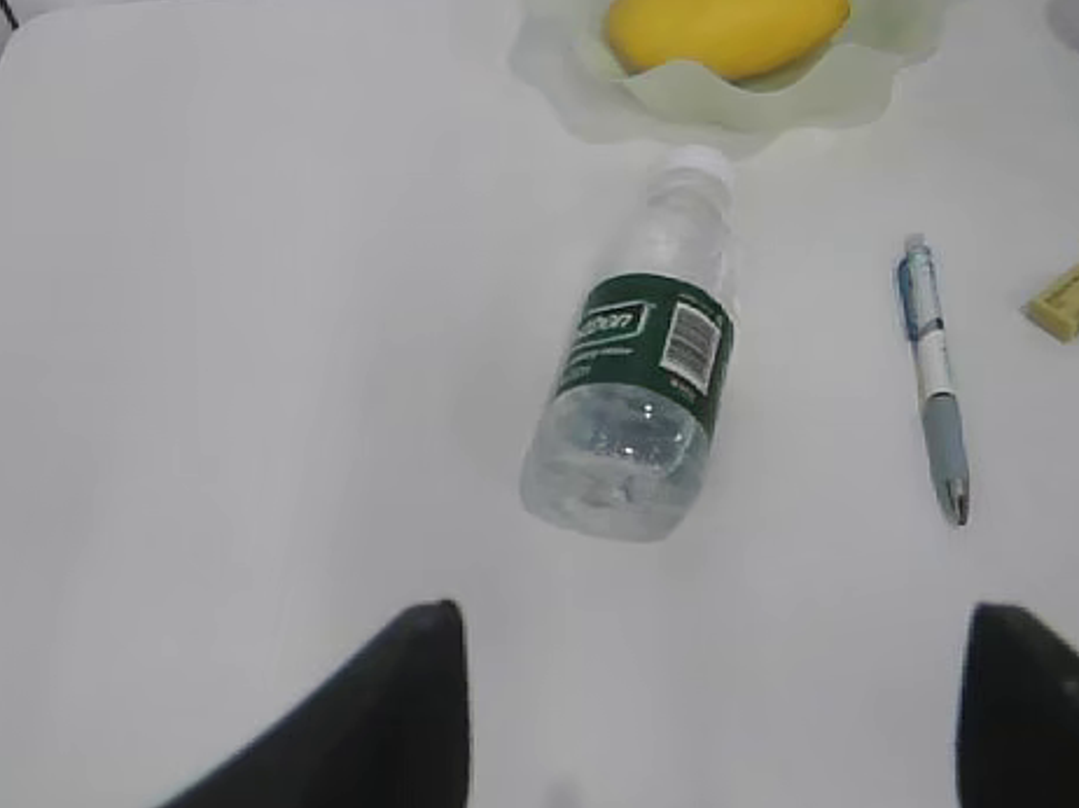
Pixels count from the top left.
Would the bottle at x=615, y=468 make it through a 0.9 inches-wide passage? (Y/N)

N

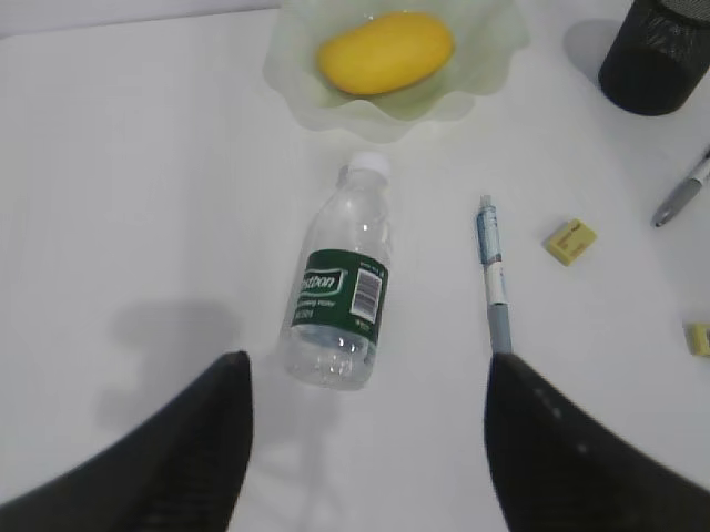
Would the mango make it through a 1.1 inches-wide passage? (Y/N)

N

